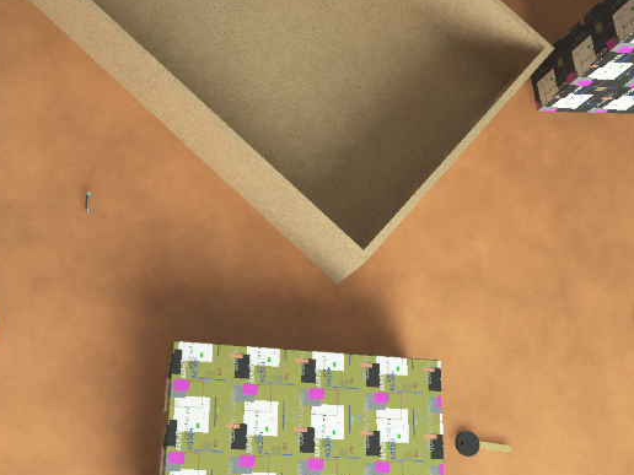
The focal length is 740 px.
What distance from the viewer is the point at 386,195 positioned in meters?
0.720

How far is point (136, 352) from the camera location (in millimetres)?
612

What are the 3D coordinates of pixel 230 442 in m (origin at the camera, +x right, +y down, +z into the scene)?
(-0.065, 0.155, 0.555)

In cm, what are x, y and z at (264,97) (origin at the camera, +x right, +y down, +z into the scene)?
(-5.1, -13.4, 71.6)

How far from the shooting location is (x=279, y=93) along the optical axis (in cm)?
72.1

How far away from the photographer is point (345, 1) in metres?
0.775

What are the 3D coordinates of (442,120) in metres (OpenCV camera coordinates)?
(0.125, -0.117, 0.763)

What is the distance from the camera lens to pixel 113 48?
0.637 meters

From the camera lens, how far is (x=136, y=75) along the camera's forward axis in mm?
645

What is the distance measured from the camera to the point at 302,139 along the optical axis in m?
0.713

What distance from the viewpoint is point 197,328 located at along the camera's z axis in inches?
24.91

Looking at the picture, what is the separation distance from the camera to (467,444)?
2.184 feet
